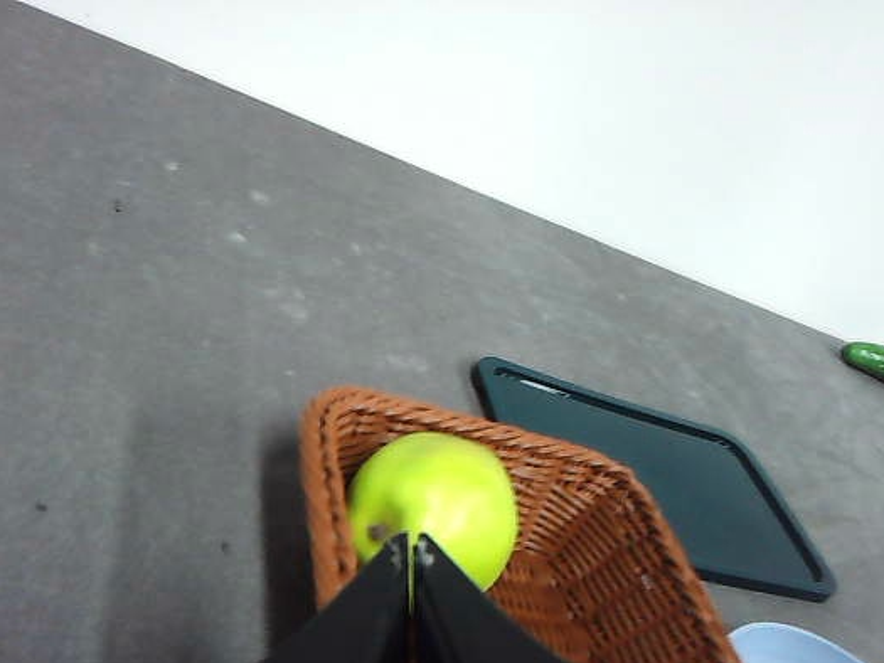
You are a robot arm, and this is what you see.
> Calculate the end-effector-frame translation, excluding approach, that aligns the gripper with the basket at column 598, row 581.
right 9.4 centimetres; down 14.6 centimetres
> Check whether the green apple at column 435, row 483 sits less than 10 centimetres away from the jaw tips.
no
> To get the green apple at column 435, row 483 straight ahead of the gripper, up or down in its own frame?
down
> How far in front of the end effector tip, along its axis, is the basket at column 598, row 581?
about 21.4 centimetres
